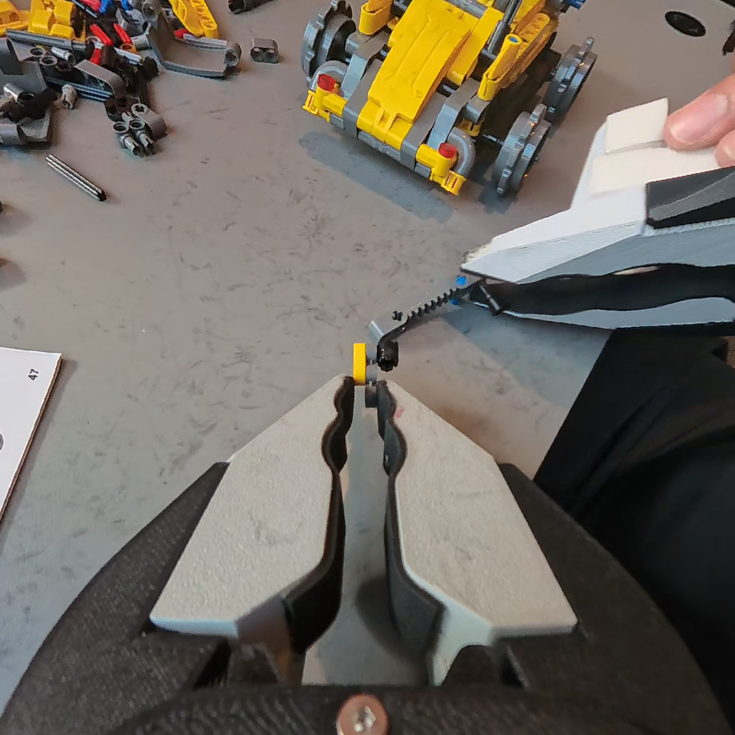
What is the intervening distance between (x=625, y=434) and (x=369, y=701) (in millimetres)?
283

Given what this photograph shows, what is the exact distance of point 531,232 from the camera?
0.16 metres

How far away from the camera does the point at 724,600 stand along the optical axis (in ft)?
0.50

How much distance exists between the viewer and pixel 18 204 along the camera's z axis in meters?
0.19

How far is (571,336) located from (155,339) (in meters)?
0.18

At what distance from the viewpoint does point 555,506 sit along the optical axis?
8.1cm

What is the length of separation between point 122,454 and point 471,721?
0.14m

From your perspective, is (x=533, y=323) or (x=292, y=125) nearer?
(x=533, y=323)

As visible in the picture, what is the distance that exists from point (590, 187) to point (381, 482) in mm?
126

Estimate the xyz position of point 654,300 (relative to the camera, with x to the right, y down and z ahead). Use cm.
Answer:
(11.2, -2.4, 17.3)

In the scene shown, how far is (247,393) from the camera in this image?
0.539 feet

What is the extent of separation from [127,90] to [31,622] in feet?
0.79

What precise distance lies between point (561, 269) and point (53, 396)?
7.34 inches

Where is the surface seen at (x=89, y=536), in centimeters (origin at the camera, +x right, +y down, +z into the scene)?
(-8.8, 5.5, 13.0)

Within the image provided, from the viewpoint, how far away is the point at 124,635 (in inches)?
2.26

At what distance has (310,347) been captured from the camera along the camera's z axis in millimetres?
179

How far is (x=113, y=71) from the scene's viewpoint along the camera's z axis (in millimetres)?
237

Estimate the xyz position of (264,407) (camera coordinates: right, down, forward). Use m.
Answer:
(-0.039, 0.017, 0.162)

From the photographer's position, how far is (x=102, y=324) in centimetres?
17.0
